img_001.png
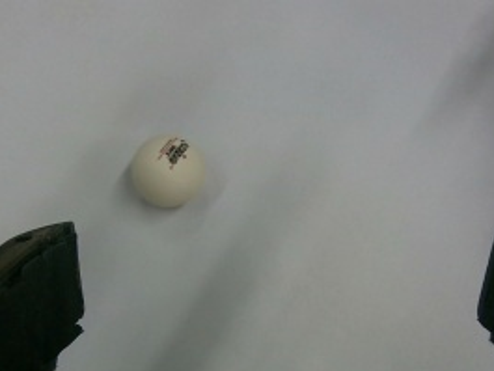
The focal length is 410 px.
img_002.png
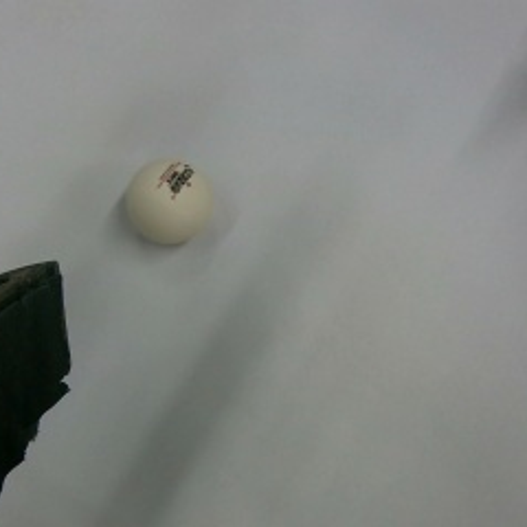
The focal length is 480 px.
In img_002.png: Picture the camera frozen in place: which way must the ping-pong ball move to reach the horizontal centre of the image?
right

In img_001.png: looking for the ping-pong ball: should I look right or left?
left

